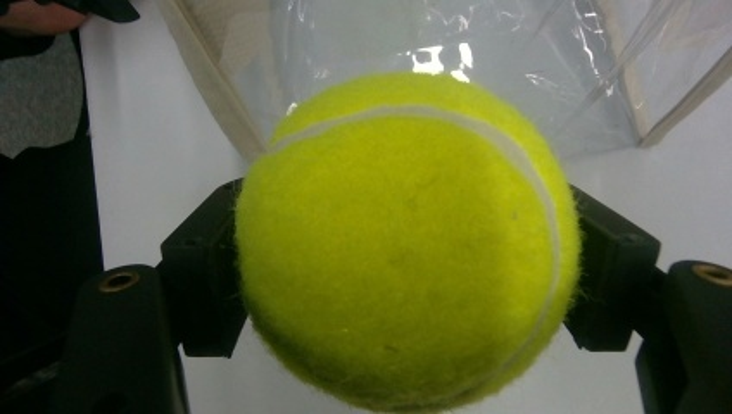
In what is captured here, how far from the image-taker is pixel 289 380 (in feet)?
0.809

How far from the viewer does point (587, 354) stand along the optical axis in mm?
238

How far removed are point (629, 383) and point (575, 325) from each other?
21.0cm

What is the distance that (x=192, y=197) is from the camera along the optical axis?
0.267 metres

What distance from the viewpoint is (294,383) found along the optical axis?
246 millimetres

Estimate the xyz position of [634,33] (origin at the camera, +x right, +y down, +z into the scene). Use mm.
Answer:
(189, -123, 261)

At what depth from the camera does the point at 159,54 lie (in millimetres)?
285

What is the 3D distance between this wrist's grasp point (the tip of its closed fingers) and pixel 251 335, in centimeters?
18.2

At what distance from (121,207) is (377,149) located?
273 millimetres

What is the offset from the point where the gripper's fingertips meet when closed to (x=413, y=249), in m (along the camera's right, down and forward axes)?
(-0.001, -0.002, -0.052)

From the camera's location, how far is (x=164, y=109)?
27.8cm

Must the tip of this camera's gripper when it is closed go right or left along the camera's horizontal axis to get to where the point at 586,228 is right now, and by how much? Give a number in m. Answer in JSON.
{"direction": "right", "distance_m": 0.039}

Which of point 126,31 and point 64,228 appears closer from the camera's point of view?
point 126,31

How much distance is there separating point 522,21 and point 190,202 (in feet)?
0.895

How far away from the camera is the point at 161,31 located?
287 millimetres

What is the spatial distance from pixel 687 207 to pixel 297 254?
29.0 centimetres

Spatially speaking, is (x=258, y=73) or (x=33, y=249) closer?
(x=258, y=73)

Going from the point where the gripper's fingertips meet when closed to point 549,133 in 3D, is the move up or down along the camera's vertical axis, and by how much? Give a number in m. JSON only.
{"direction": "up", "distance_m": 0.060}

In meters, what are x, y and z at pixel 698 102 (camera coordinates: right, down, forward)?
(0.186, -0.059, 0.207)

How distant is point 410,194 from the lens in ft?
0.201

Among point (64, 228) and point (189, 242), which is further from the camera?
point (64, 228)

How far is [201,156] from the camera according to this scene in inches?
10.68

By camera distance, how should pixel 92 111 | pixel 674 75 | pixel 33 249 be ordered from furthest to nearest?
pixel 33 249 → pixel 92 111 → pixel 674 75

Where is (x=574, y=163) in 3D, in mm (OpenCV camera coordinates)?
(143, -31, 254)

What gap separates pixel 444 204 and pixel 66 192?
447 millimetres

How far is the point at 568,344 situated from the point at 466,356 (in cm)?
22.1

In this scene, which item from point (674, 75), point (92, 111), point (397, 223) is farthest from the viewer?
point (92, 111)
